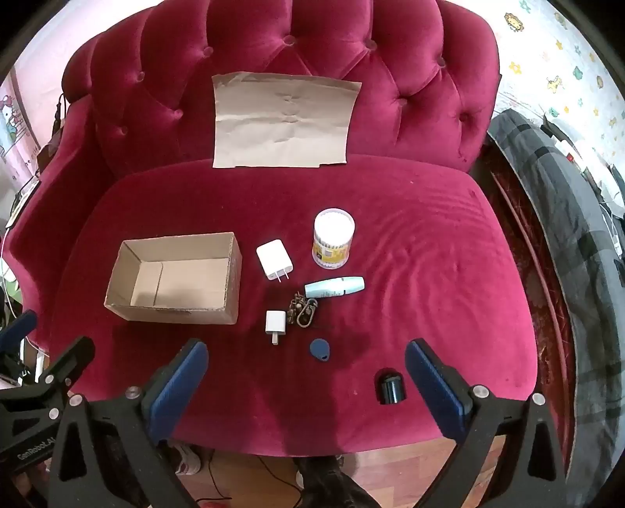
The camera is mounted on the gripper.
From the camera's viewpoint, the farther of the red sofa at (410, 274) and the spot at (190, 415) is the red sofa at (410, 274).
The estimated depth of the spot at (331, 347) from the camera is 32 centimeters.
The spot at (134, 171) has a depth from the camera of 51 centimeters.
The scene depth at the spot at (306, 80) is 36 centimeters.
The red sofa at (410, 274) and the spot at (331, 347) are 18 centimeters apart.
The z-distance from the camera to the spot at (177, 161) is 52 centimeters.
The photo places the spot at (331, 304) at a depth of 35 centimeters.
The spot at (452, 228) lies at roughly 42 centimeters from the camera.
